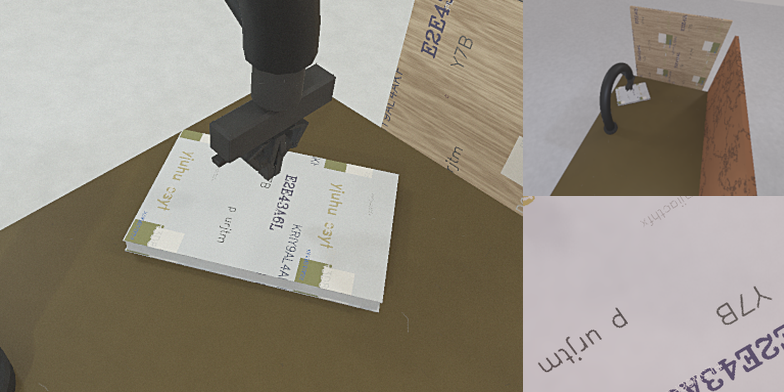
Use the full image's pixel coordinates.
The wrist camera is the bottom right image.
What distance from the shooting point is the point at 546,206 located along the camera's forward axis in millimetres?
205

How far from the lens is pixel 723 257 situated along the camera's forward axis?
8.20 inches

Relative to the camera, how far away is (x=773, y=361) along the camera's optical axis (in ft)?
0.73

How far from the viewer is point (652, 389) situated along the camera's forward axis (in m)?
0.23

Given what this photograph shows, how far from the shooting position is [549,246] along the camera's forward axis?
21.0 centimetres

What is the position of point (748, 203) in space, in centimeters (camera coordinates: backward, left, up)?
(-20.1, -4.1, 3.9)

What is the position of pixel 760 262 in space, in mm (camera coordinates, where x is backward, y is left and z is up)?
(-208, -47, 14)

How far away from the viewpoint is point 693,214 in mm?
203

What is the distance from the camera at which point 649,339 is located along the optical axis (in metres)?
0.22

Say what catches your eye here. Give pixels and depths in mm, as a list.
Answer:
- book [670, 282]: 213 mm

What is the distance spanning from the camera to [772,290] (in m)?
0.21
